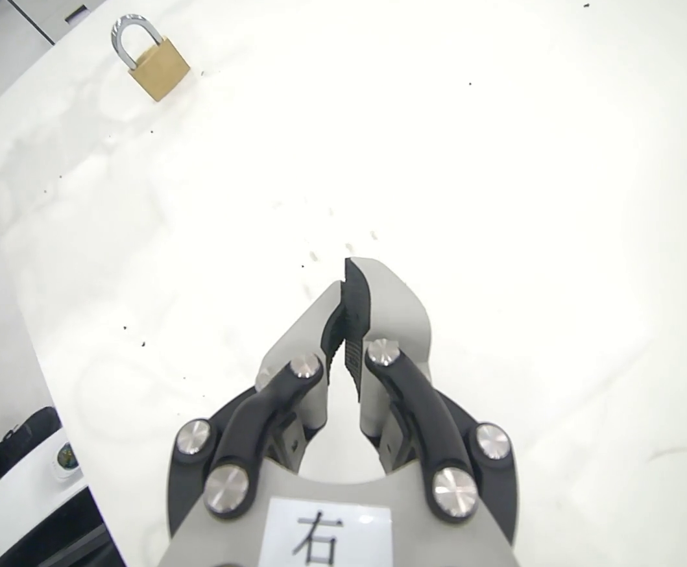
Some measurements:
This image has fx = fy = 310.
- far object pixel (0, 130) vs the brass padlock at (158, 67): pixel (0, 130)
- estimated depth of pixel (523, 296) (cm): 18.1
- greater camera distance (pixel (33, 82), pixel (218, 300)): pixel (33, 82)
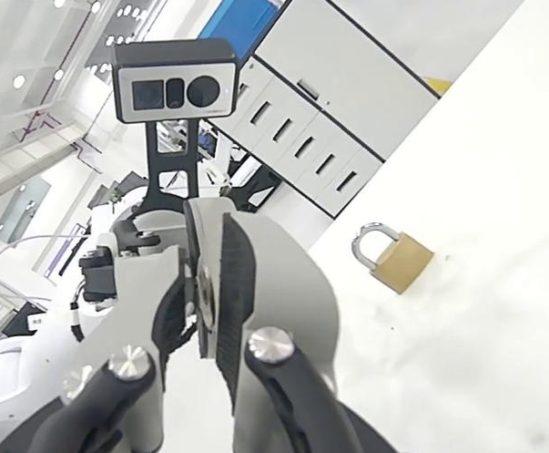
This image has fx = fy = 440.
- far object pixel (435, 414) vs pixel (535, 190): pixel (535, 190)
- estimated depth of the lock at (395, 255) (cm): 37.0
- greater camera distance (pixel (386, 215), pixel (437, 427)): pixel (386, 215)
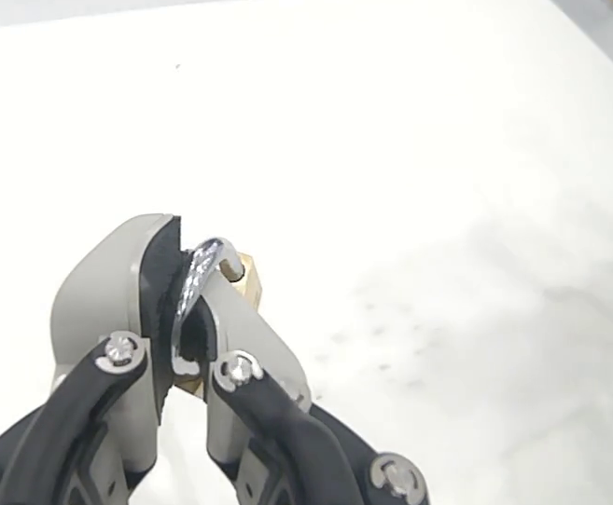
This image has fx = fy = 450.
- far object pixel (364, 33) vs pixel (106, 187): pixel (364, 33)
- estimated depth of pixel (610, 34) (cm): 255.4
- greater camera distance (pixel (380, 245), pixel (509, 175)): pixel (509, 175)
